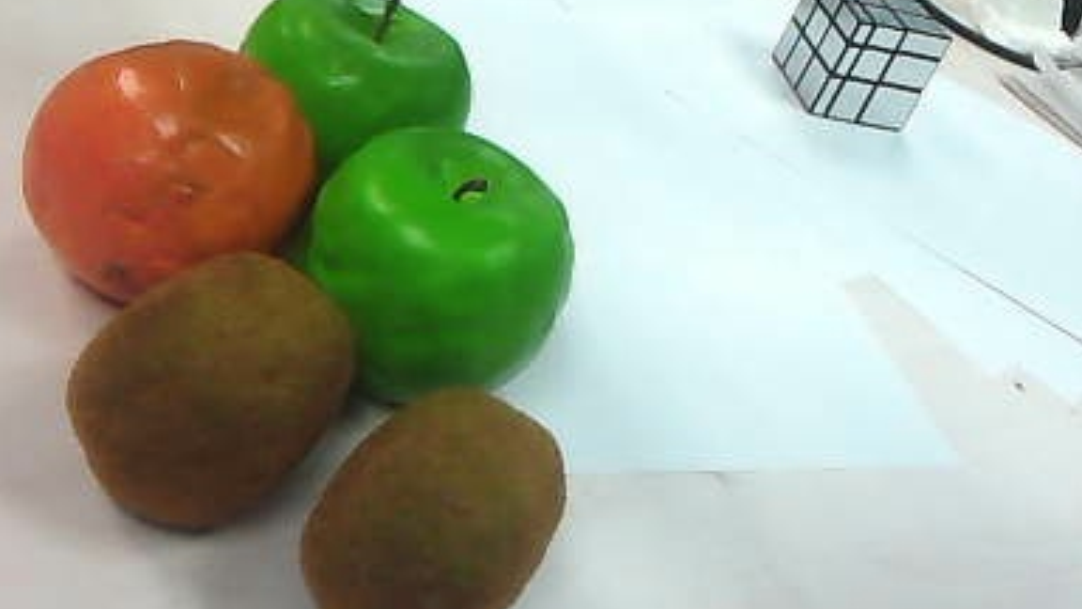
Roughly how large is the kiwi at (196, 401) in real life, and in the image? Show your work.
Real span ~ 6.8 cm
Edge pixels: (108, 490), (313, 285)
Span in pixels = sqrt((313 - 108)**2 + (490 - 285)**2) = 290 px
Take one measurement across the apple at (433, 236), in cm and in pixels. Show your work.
Real span ~ 7.8 cm
Edge pixels: (386, 133), (500, 381)
Span in pixels = sqrt((500 - 386)**2 + (381 - 133)**2) = 273 px
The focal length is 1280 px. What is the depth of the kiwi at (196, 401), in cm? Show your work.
Depth = focal length * real span / span in pixels = 1280 * 6.8 / 290 = 30.0 cm
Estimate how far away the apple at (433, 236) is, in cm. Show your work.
Depth = focal length * real span / span in pixels = 1280 * 7.8 / 273 = 36.6 cm
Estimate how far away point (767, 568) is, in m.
0.381
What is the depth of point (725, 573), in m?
0.373
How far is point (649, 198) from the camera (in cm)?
52.8
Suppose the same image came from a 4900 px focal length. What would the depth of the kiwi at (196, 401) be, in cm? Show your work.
Depth = focal length * real span / span in pixels = 4900 * 6.8 / 290 = 114.9 cm
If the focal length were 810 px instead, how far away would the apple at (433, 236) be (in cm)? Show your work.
Depth = focal length * real span / span in pixels = 810 * 7.8 / 273 = 23.1 cm
